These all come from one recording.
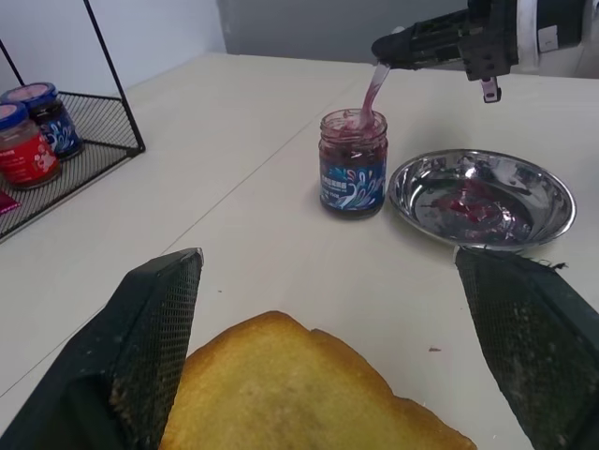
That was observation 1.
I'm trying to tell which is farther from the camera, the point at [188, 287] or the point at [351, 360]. the point at [351, 360]
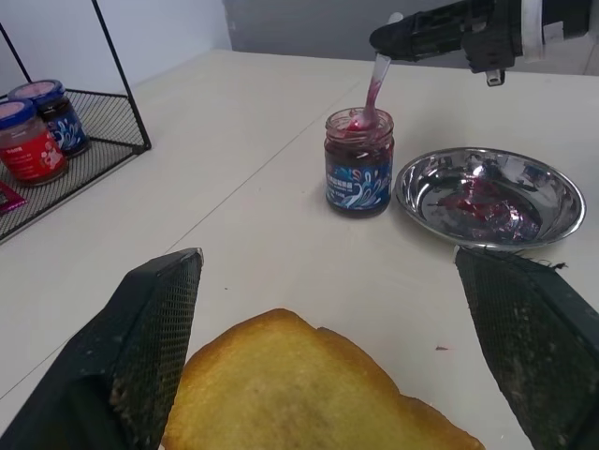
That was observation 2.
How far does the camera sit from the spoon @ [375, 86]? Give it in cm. 28.6 cm
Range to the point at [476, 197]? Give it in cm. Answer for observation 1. 31.6 cm
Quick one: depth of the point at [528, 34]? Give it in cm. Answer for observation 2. 21.7 cm
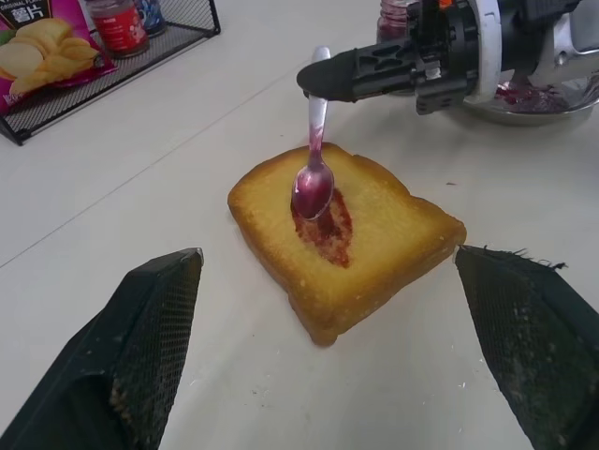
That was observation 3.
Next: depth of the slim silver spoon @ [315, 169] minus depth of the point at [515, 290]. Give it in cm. 15.2 cm
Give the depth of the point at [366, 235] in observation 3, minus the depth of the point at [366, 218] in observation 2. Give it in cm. -10.2 cm
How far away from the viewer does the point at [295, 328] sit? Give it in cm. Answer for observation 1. 21.8 cm
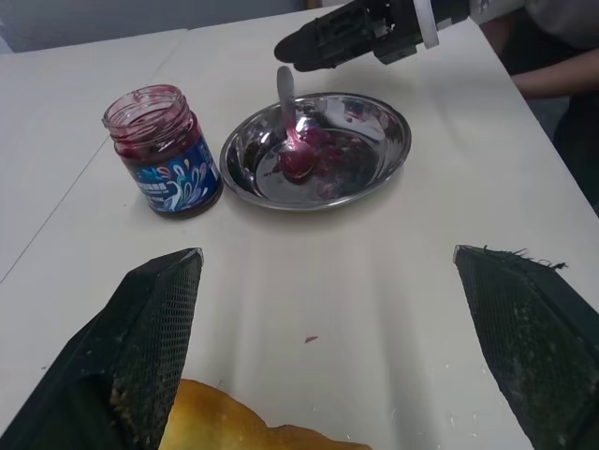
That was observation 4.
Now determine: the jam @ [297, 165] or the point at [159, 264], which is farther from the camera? the jam @ [297, 165]
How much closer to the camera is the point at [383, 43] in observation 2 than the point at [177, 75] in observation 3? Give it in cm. 16.3 cm
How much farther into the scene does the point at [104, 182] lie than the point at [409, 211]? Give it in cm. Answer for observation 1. 11.1 cm
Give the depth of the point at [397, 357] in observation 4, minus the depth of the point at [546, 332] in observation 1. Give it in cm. 11.4 cm
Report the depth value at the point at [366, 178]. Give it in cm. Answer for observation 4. 26.0 cm
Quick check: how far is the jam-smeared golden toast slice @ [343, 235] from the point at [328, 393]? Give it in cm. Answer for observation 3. 8.6 cm
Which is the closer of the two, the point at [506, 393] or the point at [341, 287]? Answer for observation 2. the point at [506, 393]
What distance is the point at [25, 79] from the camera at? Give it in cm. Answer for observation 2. 53.4 cm
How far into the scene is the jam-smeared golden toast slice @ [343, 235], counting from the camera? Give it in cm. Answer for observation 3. 21.9 cm
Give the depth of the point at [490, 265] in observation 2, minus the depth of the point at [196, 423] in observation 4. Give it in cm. -6.6 cm
